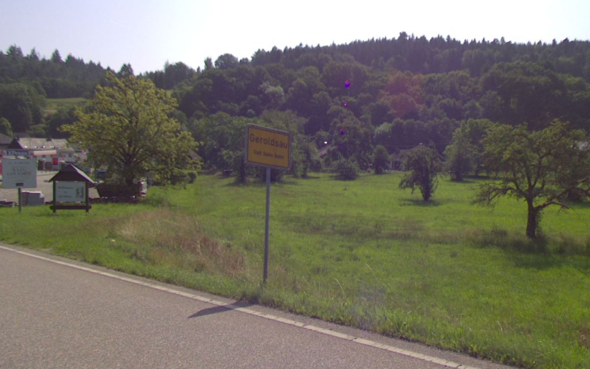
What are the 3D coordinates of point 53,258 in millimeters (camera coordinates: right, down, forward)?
(-5353, 1602, 11344)

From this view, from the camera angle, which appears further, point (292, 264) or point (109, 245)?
point (292, 264)

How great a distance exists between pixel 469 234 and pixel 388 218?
9.27 metres

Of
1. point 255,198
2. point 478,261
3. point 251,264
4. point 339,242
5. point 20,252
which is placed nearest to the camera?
point 20,252

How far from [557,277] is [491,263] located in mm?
3181

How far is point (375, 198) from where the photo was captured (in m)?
53.5

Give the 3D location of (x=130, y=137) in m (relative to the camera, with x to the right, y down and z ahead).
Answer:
(-12.68, -3.58, 38.84)

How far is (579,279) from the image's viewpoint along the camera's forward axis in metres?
17.9

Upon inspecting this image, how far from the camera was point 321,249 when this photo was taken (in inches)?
944

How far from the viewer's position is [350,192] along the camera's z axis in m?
63.1

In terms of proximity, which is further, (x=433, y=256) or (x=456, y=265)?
(x=433, y=256)

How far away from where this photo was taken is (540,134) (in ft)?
88.9

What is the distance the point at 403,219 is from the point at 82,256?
26854 millimetres

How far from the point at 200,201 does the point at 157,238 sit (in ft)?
112

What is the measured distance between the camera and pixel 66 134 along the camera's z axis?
4262cm

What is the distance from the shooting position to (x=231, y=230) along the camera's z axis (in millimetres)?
29415

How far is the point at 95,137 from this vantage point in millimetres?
39188

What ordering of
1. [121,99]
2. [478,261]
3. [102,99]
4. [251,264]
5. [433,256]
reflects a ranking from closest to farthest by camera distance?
[251,264], [478,261], [433,256], [102,99], [121,99]

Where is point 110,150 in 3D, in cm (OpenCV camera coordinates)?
(-1464, -260, 4004)

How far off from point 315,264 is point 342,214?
18077 mm

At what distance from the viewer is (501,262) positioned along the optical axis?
2108 cm

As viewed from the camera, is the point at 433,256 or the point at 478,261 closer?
the point at 478,261

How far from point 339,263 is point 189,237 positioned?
23.6 feet
